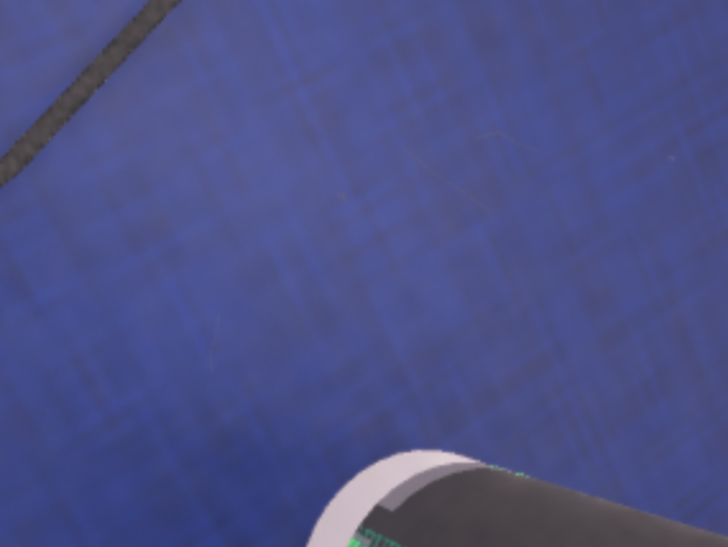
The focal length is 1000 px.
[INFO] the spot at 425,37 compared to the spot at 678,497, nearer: The spot at 425,37
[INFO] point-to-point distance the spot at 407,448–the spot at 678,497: 7.6 cm
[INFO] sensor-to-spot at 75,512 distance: 18.1 cm
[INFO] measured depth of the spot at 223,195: 19.4 cm
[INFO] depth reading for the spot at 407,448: 21.3 cm
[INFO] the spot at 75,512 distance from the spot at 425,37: 11.9 cm
